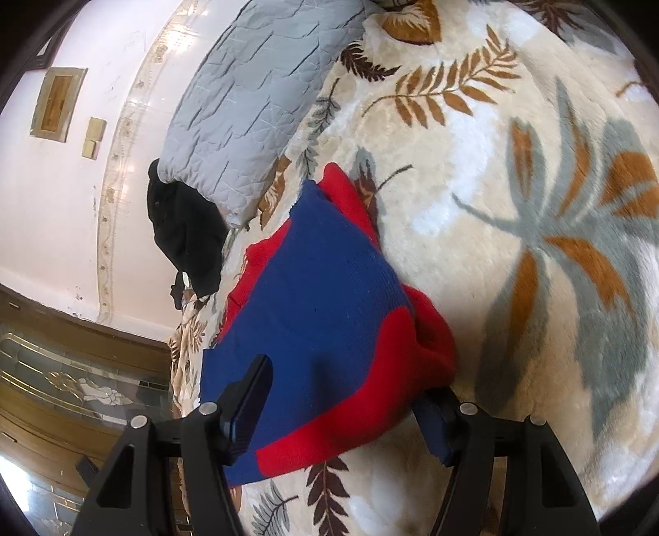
Which is closer to the camera if you compare the leaf-patterned plush blanket at (515, 215) and the grey quilted pillow at (255, 95)?
=> The leaf-patterned plush blanket
What depth does the camera see the point at (468, 388) at? [centimeters]
=> About 9.9 centimetres
Based on this photo, what's the distance between the leaf-patterned plush blanket at (515, 215) and the grey quilted pillow at (255, 95)? [centimeters]
=> About 46.7 centimetres
Order the point at (508, 402) and the point at (358, 146) by distance to the camera: which is closest?
=> The point at (508, 402)
The point at (405, 422) vs the point at (335, 459), which is nearer the lens?
=> The point at (405, 422)
What distance is the point at (122, 358) from the camera at? [centimeters]
=> About 100.8 centimetres
